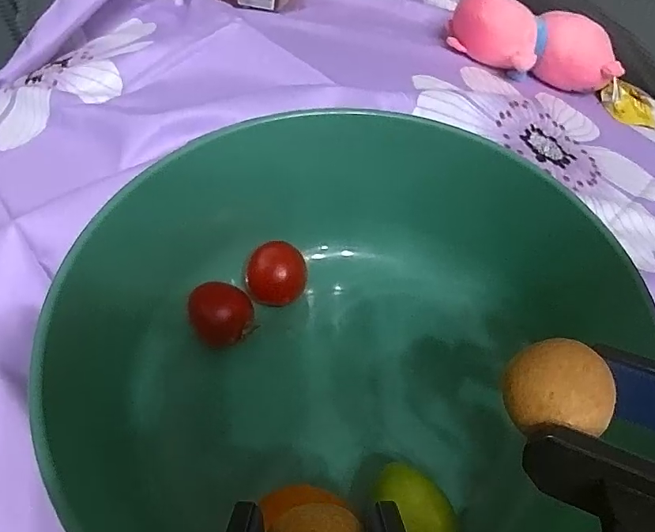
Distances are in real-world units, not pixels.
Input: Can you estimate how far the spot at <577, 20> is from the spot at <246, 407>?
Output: 0.484 meters
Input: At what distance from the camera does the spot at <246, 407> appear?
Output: 0.193 meters
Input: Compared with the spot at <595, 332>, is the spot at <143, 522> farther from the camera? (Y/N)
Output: N
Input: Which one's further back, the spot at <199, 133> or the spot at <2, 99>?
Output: the spot at <2, 99>
